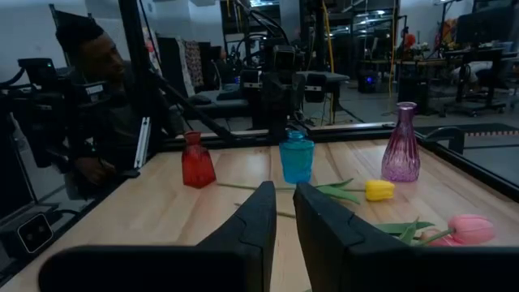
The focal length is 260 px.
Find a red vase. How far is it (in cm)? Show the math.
Location: (199, 175)
Endpoints: (196, 132), (199, 188)
Span in pixels = sqrt((199 - 196)^2 + (188 - 132)^2) = 56 px
Actual span: about 11.3 cm
Distance from the camera = focal length * actual span / span in pixels = 260 * 11.3 / 56 = 52.5 cm
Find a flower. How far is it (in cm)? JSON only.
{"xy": [473, 227], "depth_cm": 29.4}
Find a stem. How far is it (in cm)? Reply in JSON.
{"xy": [446, 232], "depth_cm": 30.8}
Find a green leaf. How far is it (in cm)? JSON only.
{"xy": [334, 191], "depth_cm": 46.6}
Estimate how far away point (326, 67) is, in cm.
141.0
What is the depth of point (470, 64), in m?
3.964
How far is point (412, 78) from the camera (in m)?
4.332
